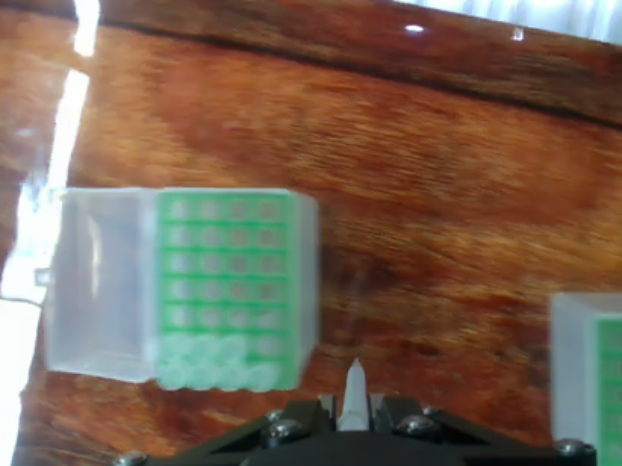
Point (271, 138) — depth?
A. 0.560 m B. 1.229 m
A

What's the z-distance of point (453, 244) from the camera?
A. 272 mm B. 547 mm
B

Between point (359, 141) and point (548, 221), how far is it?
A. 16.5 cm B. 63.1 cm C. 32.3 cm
A

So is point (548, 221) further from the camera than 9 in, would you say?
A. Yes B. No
A

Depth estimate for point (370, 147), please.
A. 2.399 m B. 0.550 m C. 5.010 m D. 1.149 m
B

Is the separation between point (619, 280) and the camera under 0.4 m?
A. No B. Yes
A

